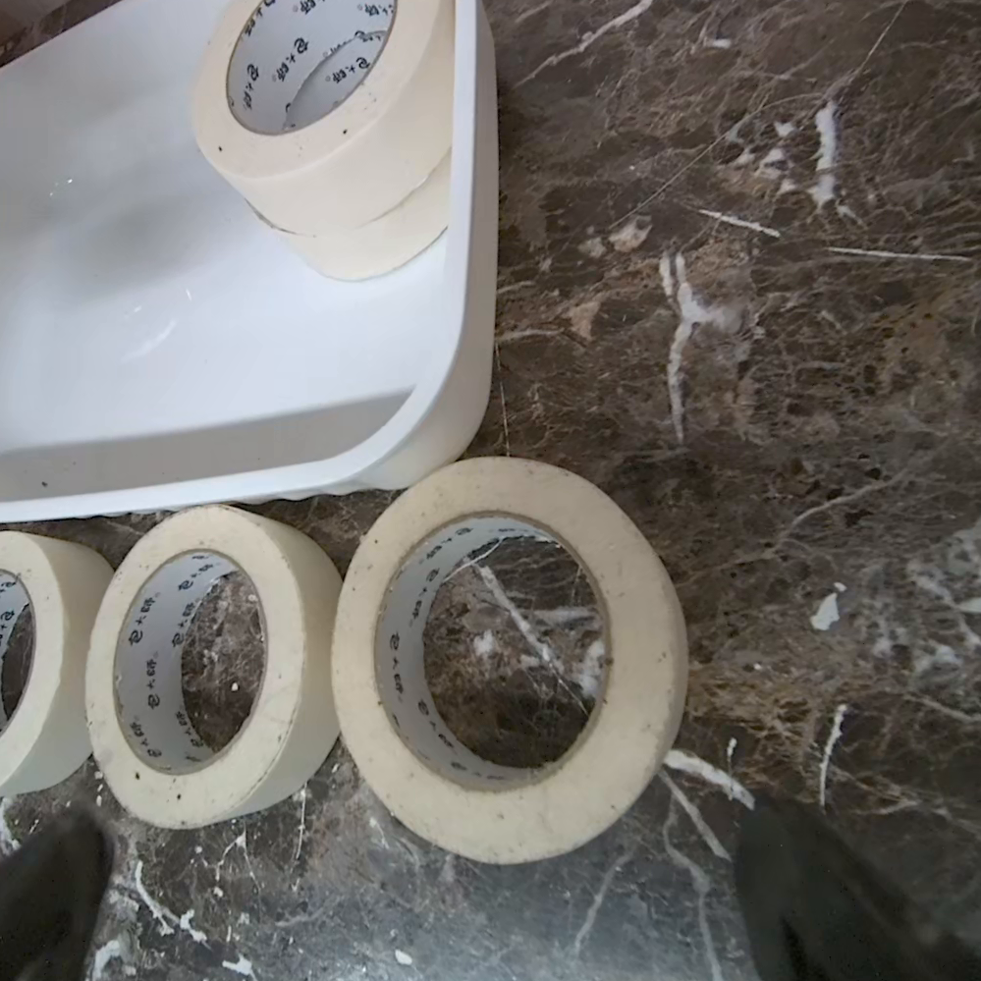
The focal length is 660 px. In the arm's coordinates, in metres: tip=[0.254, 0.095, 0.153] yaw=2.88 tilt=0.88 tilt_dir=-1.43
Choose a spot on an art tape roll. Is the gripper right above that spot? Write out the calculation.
Art tape roll: pixel (179, 782)
Where the gripper would land: (592, 770)
Error right in the image ≈ -0.156 m
Error up in the image ≈ -0.012 m
Image right, in the arm's axes = (cos(yaw), sin(yaw)) = (cos(2.88), sin(2.88)) = (-0.966, 0.259)
Image up, in the arm's axes = (-sin(yaw), cos(yaw)) = (-0.259, -0.966)
Move = error right × image right + error up × image up = -0.156 × (-0.966, 0.259) + (-0.012) × (-0.259, -0.966) = (0.154, -0.029) m
New position = tip + move = (0.254, 0.095) + (0.154, -0.029) = (0.408, 0.066) m
Distance to move = √(0.154² + (-0.029)²) = 0.157 m
Lined up (within 0.02 m)? 0.157 ≥ 0.02, so no
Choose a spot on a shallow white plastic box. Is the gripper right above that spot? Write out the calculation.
Shallow white plastic box: pixel (139, 364)
Where the gripper would land: (592, 770)
Error right in the image ≈ -0.246 m
Error up in the image ≈ 0.181 m
Image right, in the arm's axes = (cos(yaw), sin(yaw)) = (cos(2.88), sin(2.88)) = (-0.966, 0.259)
Image up, in the arm's axes = (-sin(yaw), cos(yaw)) = (-0.259, -0.966)
Move = error right × image right + error up × image up = -0.246 × (-0.966, 0.259) + 0.181 × (-0.259, -0.966) = (0.191, -0.239) m
New position = tip + move = (0.254, 0.095) + (0.191, -0.239) = (0.445, -0.144) m
Distance to move = √(0.191² + (-0.239)²) = 0.306 m
Lined up (within 0.02 m)? 0.306 ≥ 0.02, so no
